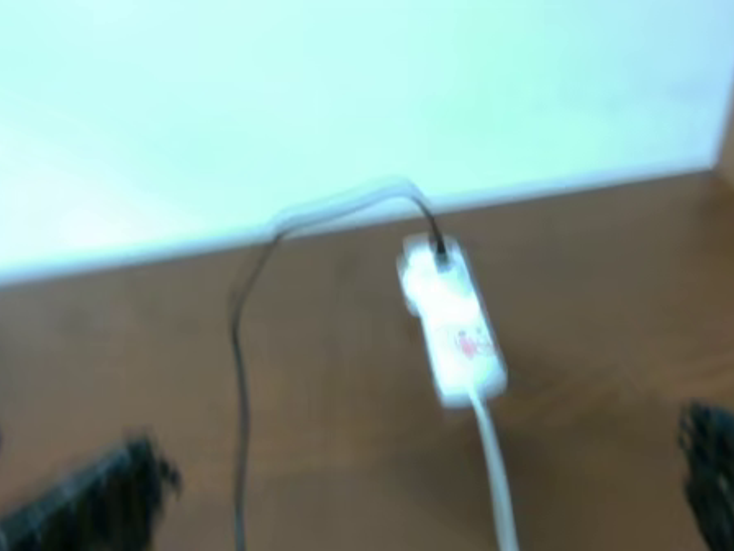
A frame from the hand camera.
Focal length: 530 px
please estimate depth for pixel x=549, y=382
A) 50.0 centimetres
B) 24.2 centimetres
A)
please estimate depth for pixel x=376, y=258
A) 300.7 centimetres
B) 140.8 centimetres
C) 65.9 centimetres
C)
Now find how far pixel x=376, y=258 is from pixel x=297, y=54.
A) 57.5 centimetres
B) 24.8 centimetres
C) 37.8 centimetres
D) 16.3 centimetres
B)
